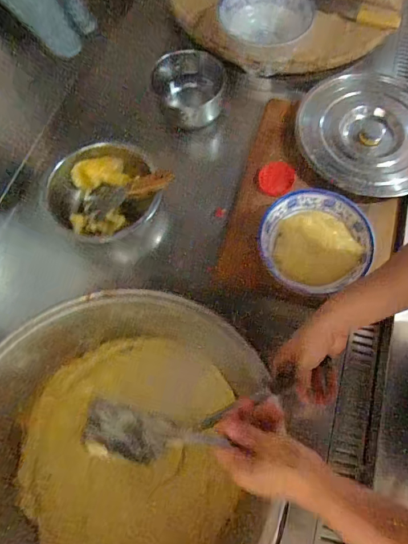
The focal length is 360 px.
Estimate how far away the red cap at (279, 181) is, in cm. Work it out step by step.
Edges: (256, 178), (296, 178)
Actual size ≈ 7.7 cm
Apparent size = 296 - 256 = 40 px
Distance from the camera = focal length * actual size / apparent size = 360 * 7.7 / 40 = 69.3 cm
